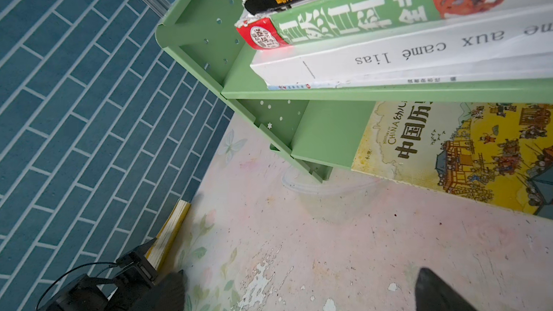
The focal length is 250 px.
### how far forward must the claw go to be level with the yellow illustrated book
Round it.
The yellow illustrated book is 14 centimetres ahead.

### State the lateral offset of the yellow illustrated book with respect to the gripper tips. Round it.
I'd say 19 centimetres right.

